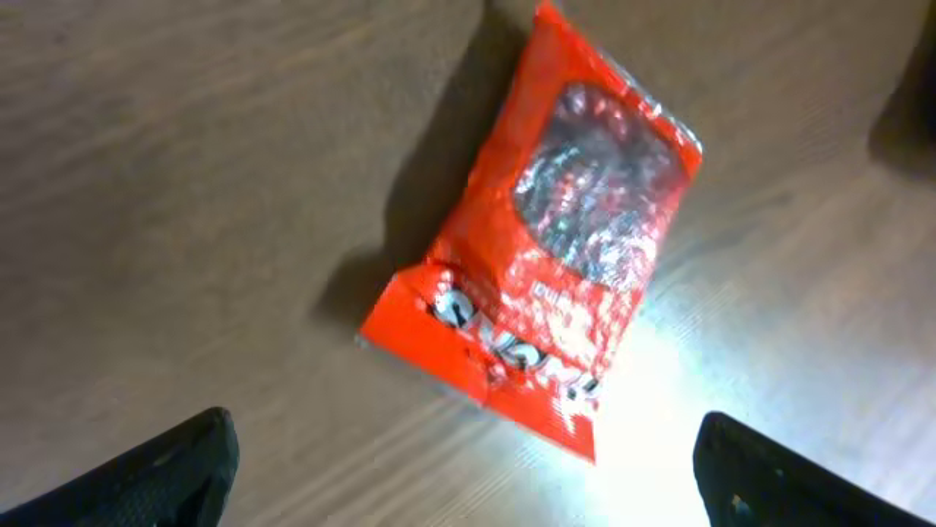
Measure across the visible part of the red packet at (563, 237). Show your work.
Real size: about 15.2 cm
Edge pixels: (475, 400), (643, 91)
Apparent size = sqrt((643 - 475)^2 + (400 - 91)^2) = 352 px
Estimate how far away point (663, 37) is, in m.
0.250
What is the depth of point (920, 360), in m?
0.364
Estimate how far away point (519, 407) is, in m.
0.184
